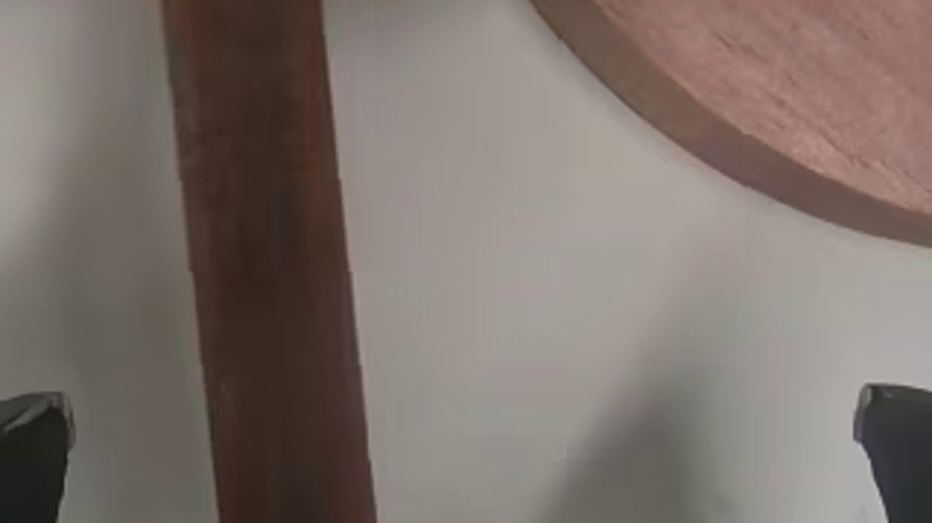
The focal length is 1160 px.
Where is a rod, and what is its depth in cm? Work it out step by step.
Position in the image: (273, 498)
Endpoints: (208, 415), (365, 398)
Apparent size = √((365 - 208)² + (415 - 398)²) = 158 px
Real size ≈ 1.2 cm
Distance = focal length × real size / apparent size = 1160 × 1.2 / 158 = 8.8 cm
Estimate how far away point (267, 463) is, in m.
0.084
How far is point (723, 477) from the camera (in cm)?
12.4
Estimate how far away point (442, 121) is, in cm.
12.8
